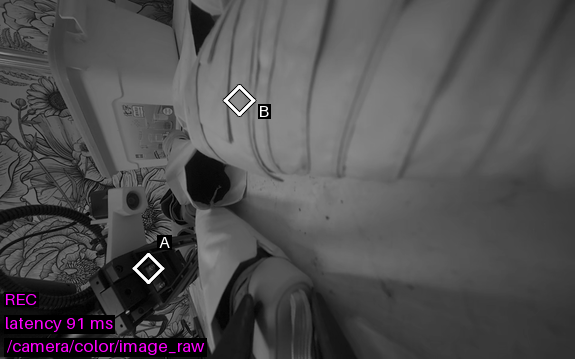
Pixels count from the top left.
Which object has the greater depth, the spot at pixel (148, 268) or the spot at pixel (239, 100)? The spot at pixel (148, 268)
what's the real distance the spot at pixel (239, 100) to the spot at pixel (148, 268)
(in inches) 9.3 inches
